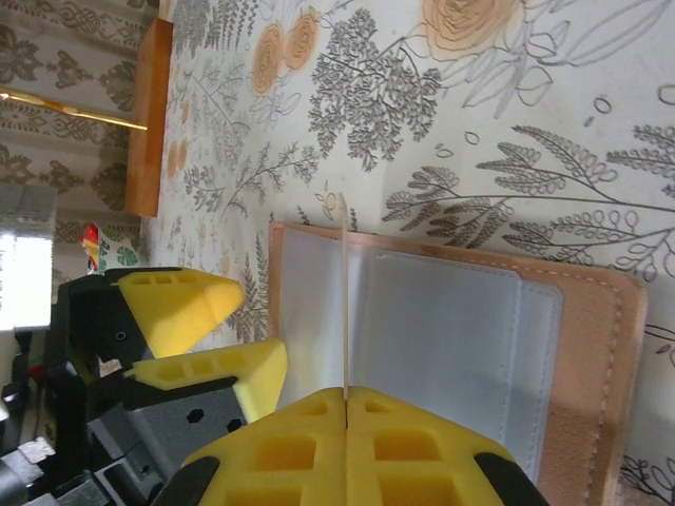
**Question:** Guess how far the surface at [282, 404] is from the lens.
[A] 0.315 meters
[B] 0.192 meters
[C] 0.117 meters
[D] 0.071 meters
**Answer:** [B]

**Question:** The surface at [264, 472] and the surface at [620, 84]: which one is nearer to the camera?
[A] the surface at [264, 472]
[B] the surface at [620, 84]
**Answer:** [A]

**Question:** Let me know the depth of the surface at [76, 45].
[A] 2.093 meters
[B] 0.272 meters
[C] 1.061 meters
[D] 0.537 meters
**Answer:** [D]

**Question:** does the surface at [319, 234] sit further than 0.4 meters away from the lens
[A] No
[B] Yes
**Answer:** [A]

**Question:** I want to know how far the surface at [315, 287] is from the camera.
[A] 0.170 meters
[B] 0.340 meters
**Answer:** [A]

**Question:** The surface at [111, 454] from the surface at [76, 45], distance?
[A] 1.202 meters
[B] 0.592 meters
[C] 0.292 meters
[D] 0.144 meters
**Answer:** [B]

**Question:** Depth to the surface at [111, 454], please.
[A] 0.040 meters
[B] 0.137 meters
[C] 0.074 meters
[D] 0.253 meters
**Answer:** [B]

